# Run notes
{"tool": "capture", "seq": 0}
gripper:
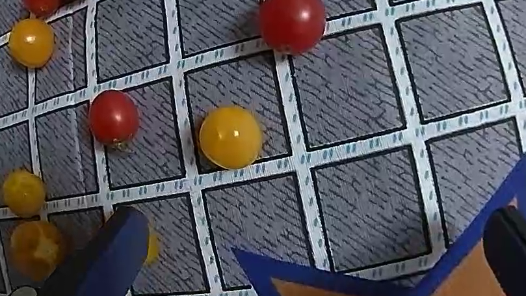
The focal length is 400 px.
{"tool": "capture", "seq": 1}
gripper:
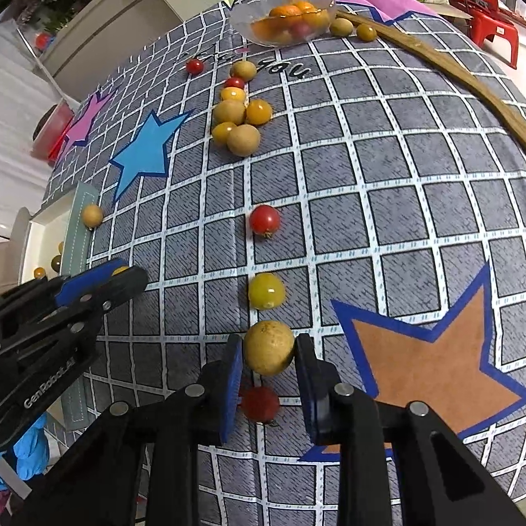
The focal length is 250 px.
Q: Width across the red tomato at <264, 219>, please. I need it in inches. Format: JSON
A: {"result_in": 0.8}
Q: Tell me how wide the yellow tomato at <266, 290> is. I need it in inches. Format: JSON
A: {"result_in": 0.9}
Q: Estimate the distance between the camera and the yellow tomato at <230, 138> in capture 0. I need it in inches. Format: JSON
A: {"result_in": 4.8}
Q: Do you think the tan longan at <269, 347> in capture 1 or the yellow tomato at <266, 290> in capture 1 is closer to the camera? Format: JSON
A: {"result": "tan longan"}
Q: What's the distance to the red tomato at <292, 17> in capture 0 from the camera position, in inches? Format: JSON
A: {"result_in": 4.9}
